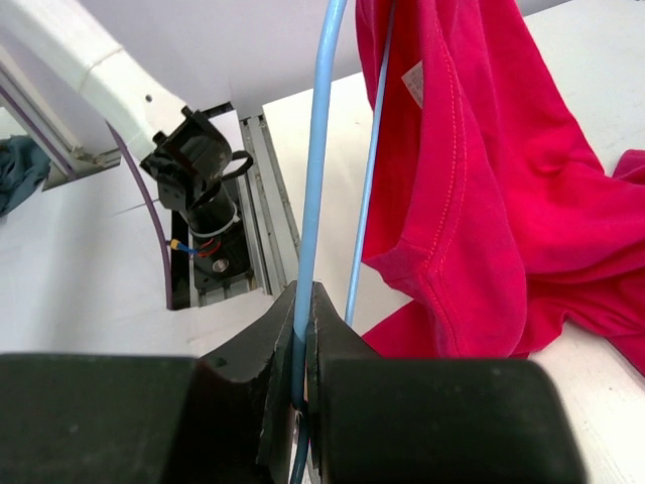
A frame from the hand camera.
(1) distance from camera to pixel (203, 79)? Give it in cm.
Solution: around 69.0 cm
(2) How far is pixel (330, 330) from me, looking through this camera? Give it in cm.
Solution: around 9.6 cm
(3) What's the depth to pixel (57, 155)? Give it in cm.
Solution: around 67.5 cm
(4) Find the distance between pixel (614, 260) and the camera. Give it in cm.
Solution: around 30.2 cm
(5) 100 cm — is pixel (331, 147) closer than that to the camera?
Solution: yes
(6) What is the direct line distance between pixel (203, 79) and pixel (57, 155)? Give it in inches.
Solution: around 11.2 in
